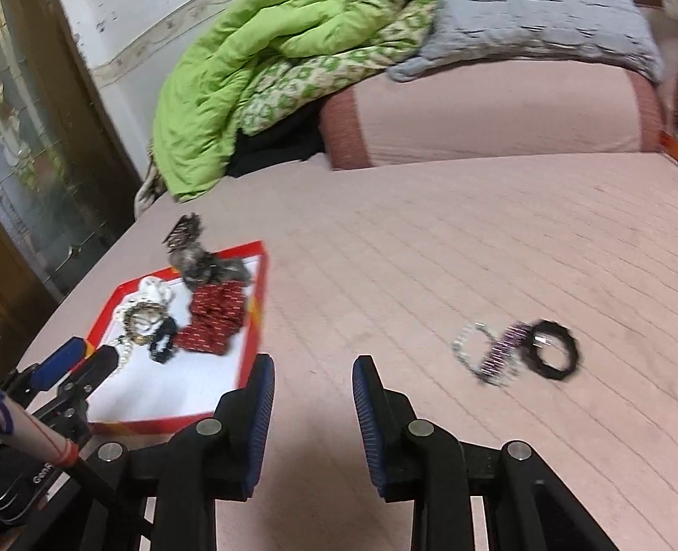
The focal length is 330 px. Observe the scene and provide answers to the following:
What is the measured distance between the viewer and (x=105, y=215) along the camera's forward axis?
0.994 metres

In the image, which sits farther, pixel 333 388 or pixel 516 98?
pixel 516 98

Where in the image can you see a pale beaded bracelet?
(468,343)

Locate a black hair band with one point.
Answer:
(555,349)

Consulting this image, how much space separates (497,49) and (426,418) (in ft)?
2.123

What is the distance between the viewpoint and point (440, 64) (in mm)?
533

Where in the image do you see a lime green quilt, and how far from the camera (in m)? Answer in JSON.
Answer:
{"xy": [231, 90], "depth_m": 0.675}

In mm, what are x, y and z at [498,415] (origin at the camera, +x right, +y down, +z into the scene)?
(121, 103, 212)

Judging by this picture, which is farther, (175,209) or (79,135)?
(79,135)

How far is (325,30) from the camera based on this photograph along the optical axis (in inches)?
22.20

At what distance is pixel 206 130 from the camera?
68.3cm

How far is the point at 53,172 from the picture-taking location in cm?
76.5

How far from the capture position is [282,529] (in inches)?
6.99

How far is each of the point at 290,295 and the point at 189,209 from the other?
453 mm

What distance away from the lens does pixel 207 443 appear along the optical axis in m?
0.067

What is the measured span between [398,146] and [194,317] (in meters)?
0.507

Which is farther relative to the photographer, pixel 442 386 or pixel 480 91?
pixel 480 91

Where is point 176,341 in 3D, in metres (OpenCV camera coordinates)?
(-0.172, 0.070, 0.317)

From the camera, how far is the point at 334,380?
0.278 metres

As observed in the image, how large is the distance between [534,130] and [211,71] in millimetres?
733
